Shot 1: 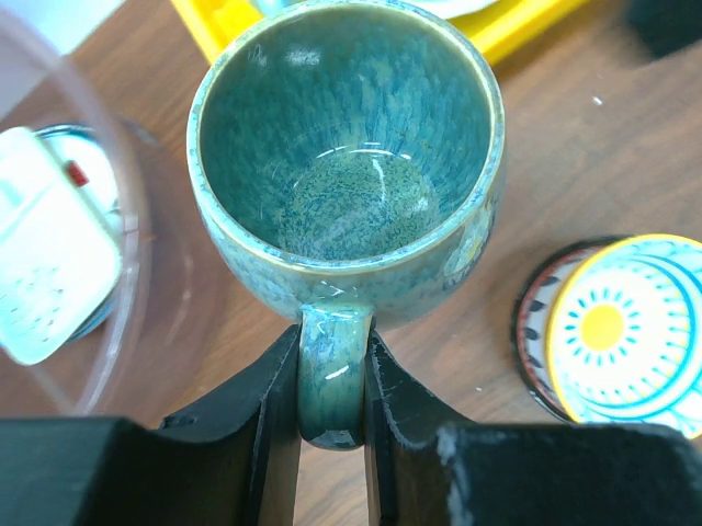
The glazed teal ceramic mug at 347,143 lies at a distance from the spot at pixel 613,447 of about 16.4 centimetres.
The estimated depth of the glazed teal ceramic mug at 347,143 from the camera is 18.1 centimetres.
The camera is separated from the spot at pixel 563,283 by 24.4 centimetres.
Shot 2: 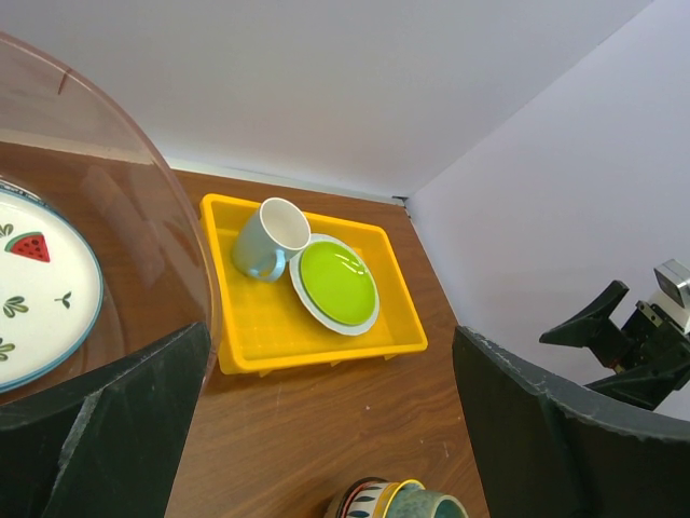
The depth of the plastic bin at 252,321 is 58.2 centimetres.
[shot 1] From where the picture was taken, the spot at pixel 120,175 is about 25.6 centimetres away.
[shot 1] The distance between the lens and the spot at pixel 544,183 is 35.0 centimetres.
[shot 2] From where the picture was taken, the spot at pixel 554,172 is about 87.1 centimetres away.
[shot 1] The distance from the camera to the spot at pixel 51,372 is 44.7 centimetres.
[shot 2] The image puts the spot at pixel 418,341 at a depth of 72.7 centimetres.
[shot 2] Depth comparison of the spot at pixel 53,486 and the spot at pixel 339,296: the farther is the spot at pixel 339,296.
